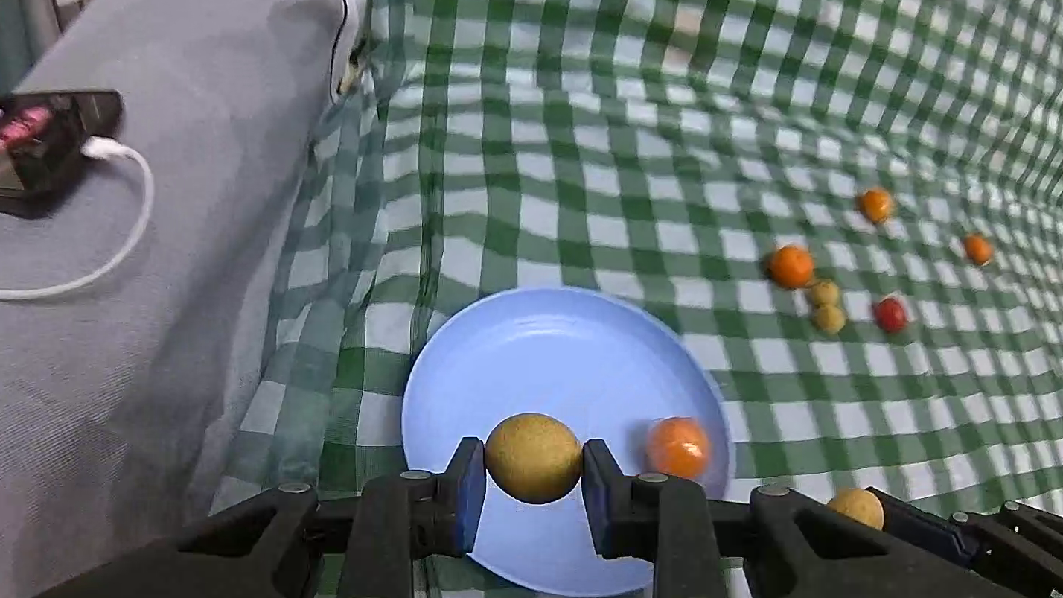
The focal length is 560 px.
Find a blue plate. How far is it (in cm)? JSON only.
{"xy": [578, 356], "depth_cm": 36.2}
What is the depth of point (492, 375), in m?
0.34
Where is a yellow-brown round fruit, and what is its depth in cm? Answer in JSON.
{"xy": [533, 453], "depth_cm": 13.6}
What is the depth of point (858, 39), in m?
0.56
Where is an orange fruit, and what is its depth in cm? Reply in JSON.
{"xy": [677, 444], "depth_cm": 30.8}
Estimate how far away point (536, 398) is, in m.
0.34
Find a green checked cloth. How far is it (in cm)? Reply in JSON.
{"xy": [648, 57], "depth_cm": 59.3}
